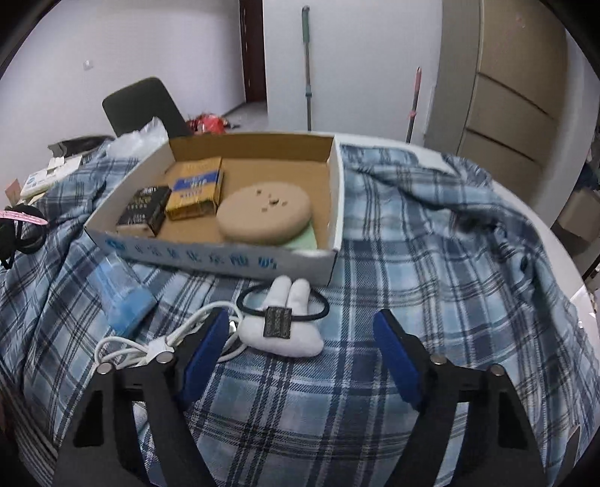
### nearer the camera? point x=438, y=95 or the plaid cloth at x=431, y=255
The plaid cloth at x=431, y=255.

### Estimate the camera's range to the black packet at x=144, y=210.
19.5 cm.

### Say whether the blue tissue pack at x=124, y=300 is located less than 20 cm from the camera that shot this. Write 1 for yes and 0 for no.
1

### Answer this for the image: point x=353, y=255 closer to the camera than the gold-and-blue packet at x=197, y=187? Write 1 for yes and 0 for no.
1

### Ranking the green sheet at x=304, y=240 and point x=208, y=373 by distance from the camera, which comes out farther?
The green sheet at x=304, y=240.

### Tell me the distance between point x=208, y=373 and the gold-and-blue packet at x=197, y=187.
19.5 cm.

